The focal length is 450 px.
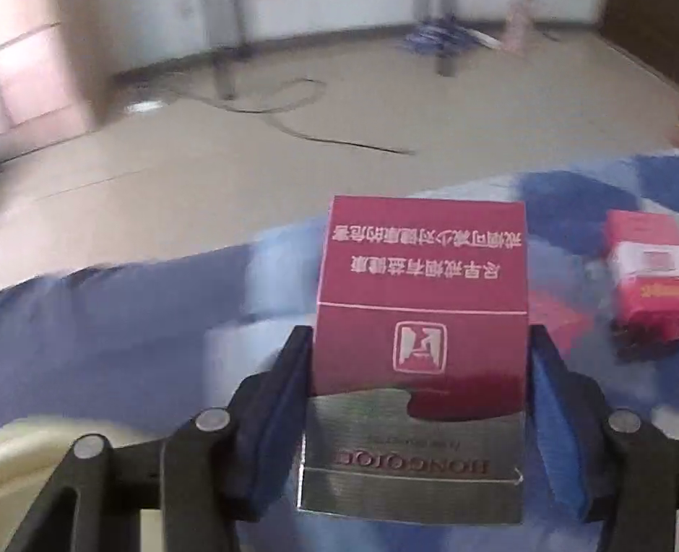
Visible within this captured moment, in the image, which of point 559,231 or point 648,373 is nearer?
point 648,373

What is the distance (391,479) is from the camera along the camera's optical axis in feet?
0.325

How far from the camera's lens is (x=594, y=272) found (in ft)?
0.956

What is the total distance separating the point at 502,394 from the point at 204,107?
1610 mm

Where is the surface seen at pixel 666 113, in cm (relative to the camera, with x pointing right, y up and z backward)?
(131.2, 64.4, -136.9)

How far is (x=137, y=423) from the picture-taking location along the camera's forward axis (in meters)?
0.269

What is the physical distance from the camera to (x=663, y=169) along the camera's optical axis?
1.171 ft

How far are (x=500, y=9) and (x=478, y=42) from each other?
0.307 meters

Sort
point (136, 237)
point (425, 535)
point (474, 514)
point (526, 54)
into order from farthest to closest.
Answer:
point (526, 54) > point (136, 237) > point (425, 535) > point (474, 514)

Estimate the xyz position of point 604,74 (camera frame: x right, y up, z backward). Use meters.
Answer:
(1.143, 0.876, -1.565)

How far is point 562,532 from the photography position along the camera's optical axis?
199mm

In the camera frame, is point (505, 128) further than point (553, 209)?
Yes

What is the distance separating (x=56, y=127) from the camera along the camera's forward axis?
140.9cm

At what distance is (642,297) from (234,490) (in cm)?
25.9

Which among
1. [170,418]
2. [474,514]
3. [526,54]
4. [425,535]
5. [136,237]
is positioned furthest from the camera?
[526,54]

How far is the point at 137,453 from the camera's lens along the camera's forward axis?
79 millimetres

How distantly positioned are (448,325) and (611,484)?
5.4cm

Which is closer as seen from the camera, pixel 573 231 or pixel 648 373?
pixel 648 373

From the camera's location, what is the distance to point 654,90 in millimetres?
1484

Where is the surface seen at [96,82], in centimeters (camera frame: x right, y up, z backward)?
(-102.8, 73.3, -150.5)

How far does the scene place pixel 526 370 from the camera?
0.323 ft

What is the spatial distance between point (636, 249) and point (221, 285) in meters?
0.299

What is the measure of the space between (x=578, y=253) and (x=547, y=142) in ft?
3.695
